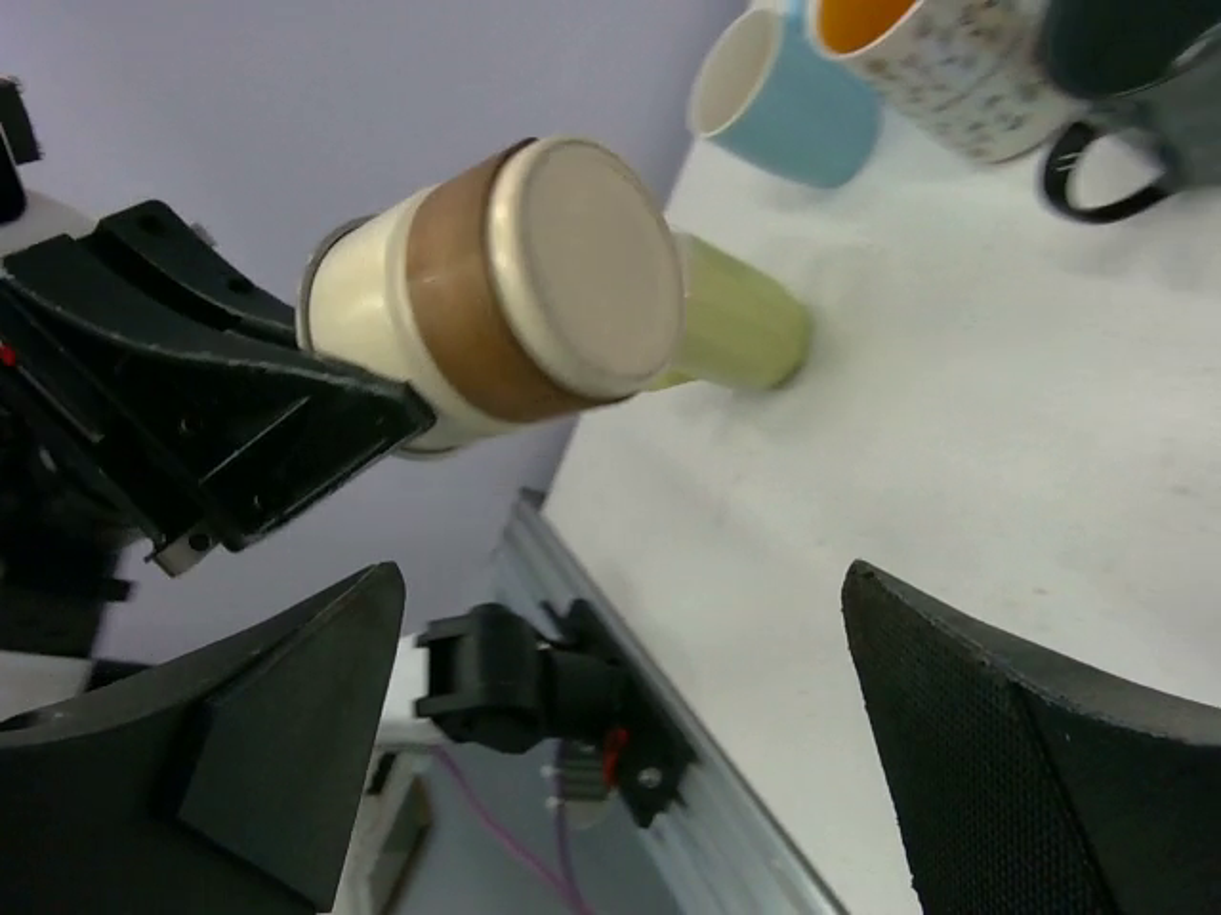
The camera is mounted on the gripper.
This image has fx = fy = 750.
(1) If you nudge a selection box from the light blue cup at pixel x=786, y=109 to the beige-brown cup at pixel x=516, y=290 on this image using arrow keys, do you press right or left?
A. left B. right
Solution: A. left
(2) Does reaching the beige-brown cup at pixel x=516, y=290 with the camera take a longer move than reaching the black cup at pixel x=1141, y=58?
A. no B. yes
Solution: A. no
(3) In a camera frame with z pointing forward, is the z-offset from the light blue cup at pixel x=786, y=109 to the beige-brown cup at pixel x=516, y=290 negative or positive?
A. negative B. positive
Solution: A. negative
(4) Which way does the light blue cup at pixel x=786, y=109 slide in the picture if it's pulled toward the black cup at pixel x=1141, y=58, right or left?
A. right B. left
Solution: A. right
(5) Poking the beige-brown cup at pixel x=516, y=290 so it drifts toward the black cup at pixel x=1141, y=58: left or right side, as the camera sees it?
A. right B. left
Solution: B. left
